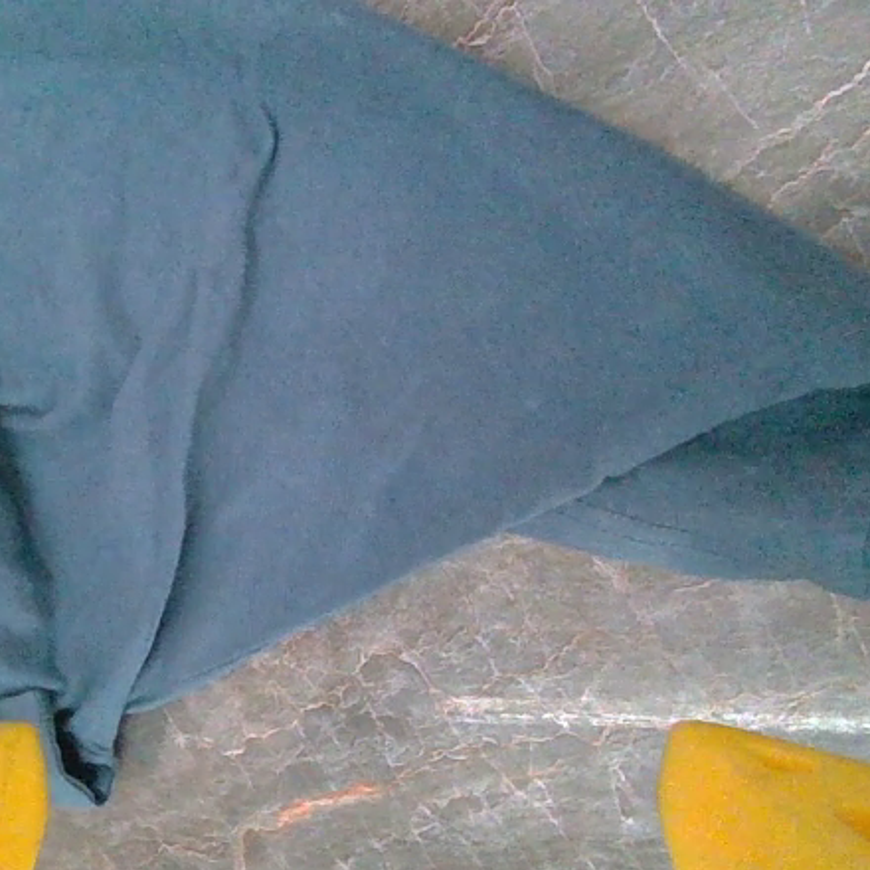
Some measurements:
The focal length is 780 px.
[request] What's the spacing between the jaw tips and the slate-blue cloth seen at (x=303, y=337)?
[reply] 15.0 cm
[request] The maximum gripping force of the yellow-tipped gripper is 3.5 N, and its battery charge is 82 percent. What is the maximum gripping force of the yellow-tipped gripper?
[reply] 3.5 N
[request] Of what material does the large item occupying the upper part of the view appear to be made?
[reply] It appears to be made of soft woven or knitted fabric.
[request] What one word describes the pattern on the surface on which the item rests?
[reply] Veined
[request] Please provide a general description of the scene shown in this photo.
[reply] A rumpled piece of blue-grey fabric lies spread over a flat surface with a pale, irregular pattern of lines. Parts of the fabric are folded over, and it extends beyond the edges of the view. Two yellow gripper fingertips are visible at the bottom left and bottom right.
